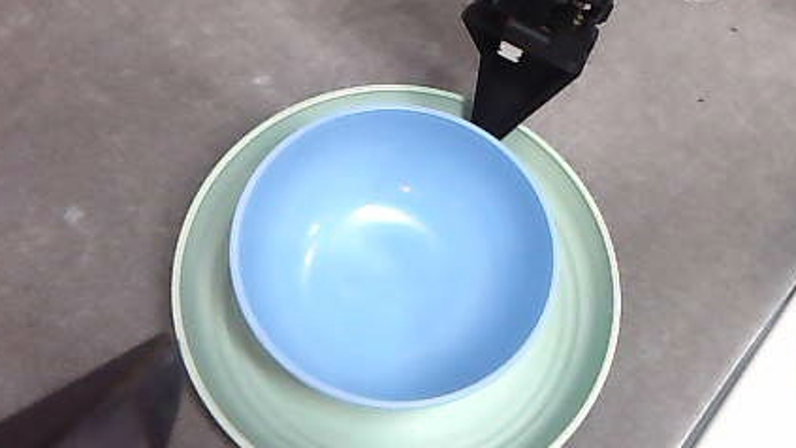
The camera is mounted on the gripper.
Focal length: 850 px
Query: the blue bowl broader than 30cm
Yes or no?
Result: no
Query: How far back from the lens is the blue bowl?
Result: approx. 43.2cm
